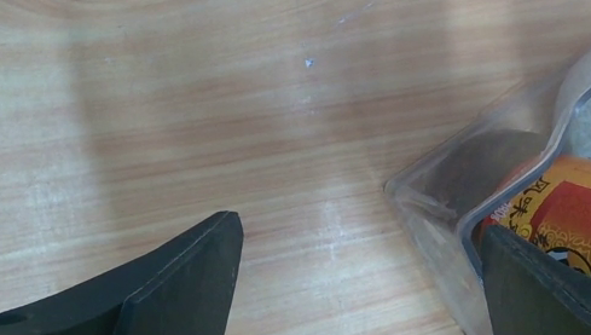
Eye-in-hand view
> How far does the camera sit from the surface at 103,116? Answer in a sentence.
Along the camera's viewing axis, the surface at 103,116 is 0.173 m out.
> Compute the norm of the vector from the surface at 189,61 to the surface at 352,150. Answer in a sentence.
The vector from the surface at 189,61 to the surface at 352,150 has a length of 0.066 m.
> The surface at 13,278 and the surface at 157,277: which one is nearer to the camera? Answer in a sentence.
Looking at the surface at 13,278 and the surface at 157,277, the camera sits closer to the surface at 157,277.
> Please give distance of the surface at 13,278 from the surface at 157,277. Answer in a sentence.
The surface at 157,277 lies at a distance from the surface at 13,278 of about 0.101 m.
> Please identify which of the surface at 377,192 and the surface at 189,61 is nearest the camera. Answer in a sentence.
Checking the surface at 377,192 against the surface at 189,61, the one with less depth is the surface at 189,61.
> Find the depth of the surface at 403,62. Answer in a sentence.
The image puts the surface at 403,62 at a depth of 0.194 m.
